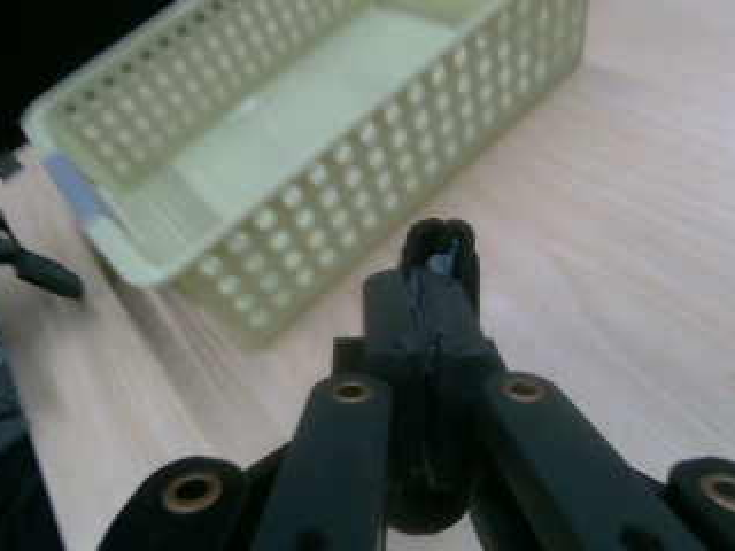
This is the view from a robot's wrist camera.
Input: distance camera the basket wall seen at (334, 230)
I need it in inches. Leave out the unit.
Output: 9.5
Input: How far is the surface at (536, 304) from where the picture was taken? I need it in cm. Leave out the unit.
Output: 23.0
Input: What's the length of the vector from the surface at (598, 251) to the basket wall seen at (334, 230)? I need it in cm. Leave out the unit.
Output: 12.5
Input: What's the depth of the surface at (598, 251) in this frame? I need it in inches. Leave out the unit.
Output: 9.3
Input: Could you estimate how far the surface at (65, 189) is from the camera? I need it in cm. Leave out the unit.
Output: 24.6
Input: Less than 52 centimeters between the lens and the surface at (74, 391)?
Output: yes
